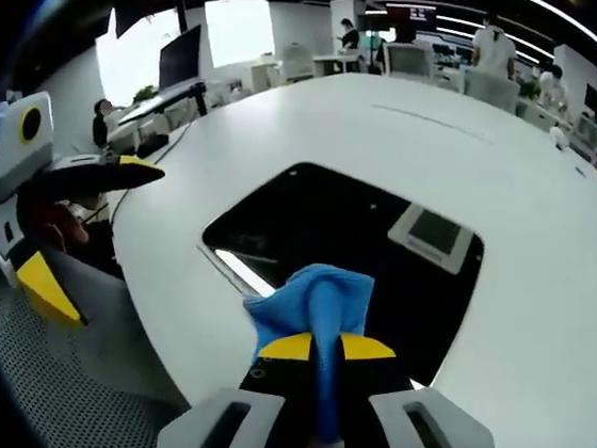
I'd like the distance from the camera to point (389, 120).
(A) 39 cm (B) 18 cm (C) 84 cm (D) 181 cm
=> A
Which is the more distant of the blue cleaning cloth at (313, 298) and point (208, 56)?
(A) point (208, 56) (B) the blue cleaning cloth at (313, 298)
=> A
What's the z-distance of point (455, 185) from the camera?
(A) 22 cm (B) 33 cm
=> A
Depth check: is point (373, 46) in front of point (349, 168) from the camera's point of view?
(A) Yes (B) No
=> B
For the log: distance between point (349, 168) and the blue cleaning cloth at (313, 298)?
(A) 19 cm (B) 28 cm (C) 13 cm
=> A
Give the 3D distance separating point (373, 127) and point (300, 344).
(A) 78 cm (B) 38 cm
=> B
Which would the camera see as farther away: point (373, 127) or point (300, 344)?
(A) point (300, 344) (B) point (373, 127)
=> B
